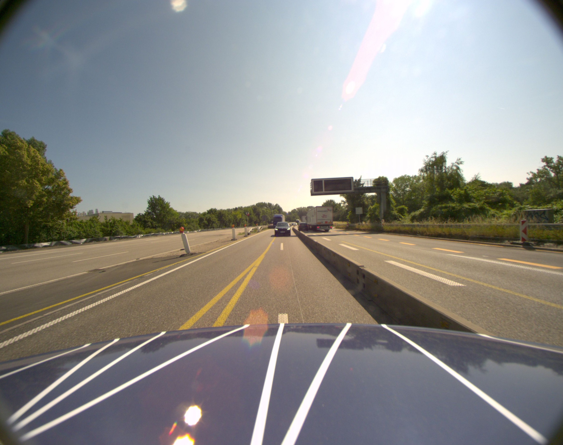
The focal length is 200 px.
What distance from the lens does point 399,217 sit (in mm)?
25500

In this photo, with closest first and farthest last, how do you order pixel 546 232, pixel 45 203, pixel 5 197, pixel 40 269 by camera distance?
pixel 546 232 < pixel 40 269 < pixel 5 197 < pixel 45 203

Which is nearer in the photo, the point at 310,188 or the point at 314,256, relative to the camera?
the point at 314,256

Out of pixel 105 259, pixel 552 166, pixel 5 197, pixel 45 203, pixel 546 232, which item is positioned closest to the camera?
pixel 546 232

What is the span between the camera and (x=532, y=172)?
67.5 meters

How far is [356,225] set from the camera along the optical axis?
105 ft

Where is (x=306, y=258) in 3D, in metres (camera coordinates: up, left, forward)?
(-1.53, -1.11, 9.07)

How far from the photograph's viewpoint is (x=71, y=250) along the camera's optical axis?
1881 cm

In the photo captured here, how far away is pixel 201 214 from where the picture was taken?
73.1 metres

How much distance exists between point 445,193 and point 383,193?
6502 mm

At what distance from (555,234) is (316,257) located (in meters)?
11.1

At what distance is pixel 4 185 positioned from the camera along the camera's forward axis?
20428 mm

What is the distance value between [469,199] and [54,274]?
1263 inches

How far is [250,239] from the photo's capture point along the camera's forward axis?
20.3 meters

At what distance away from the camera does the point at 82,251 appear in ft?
56.5

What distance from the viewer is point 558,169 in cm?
5976

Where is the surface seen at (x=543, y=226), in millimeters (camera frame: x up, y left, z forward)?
(-75, -14362, 10888)

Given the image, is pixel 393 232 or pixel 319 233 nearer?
pixel 393 232

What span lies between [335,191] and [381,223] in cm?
758

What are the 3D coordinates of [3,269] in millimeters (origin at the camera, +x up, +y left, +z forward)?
(-2362, 14806, 10479)

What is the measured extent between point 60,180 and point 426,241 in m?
37.9

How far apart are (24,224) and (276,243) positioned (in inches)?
1163
